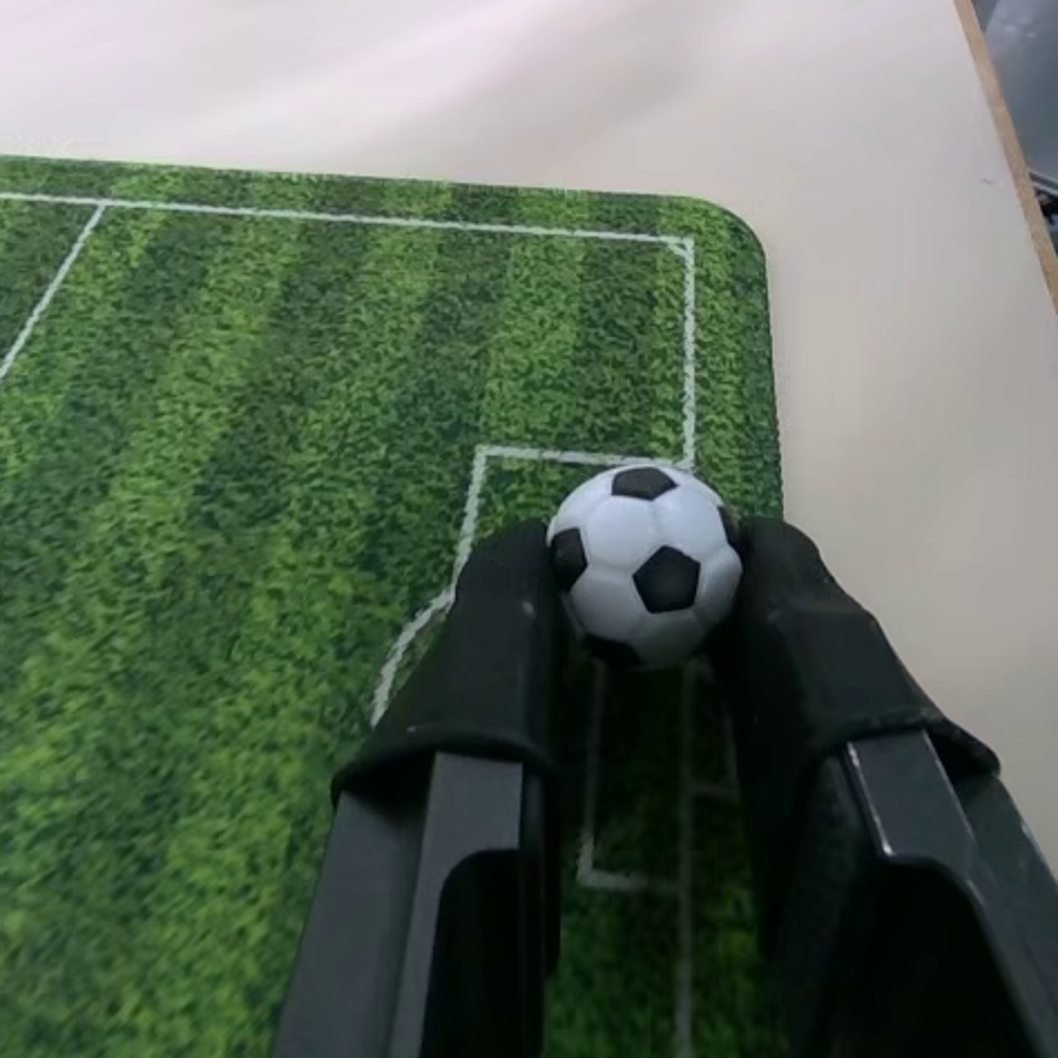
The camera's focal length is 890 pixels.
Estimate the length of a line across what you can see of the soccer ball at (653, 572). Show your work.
True size ≈ 2.1 cm
Edge pixels: (619, 469), (682, 660)
Size in pixels = √((682 − 619)² + (660 − 469)²) = 201 px
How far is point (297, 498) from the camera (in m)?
0.117
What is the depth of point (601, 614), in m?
0.086
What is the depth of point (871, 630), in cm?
7.3
